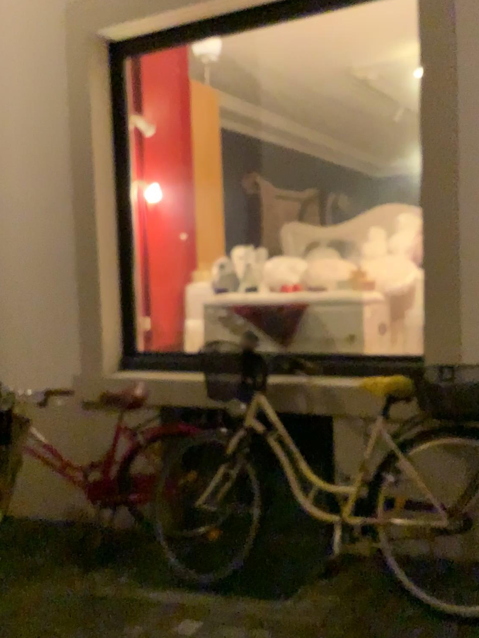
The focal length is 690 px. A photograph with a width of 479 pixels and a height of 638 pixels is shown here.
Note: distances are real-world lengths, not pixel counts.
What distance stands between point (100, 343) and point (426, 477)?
201cm

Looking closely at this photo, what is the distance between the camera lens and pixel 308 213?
3562mm

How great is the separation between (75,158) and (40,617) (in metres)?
2.42

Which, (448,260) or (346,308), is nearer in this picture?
(448,260)

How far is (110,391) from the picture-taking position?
3.87 m

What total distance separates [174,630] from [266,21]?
9.59 feet

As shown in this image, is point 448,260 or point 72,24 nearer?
point 448,260

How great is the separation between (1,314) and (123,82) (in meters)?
1.61

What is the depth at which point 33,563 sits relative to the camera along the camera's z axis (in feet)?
11.6

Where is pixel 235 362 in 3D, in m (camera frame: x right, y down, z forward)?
(-0.02, 0.21, 3.33)

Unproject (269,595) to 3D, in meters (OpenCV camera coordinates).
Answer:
(0.13, 1.18, 2.94)

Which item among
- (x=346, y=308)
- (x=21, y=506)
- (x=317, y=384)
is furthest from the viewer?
(x=21, y=506)

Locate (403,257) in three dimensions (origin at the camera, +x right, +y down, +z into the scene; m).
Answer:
(0.80, -0.30, 3.35)

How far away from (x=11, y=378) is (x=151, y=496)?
1346 millimetres

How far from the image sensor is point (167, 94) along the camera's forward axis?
182 inches

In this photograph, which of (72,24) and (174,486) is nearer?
(174,486)

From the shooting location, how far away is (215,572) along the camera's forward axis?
312cm

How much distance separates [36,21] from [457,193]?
2.70 m

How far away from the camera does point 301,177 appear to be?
3554 millimetres

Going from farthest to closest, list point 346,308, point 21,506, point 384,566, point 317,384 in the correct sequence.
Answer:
point 21,506
point 346,308
point 317,384
point 384,566

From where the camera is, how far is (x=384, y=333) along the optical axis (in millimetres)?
3439

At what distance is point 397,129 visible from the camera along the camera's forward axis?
3.26 meters

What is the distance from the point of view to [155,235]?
4511 mm
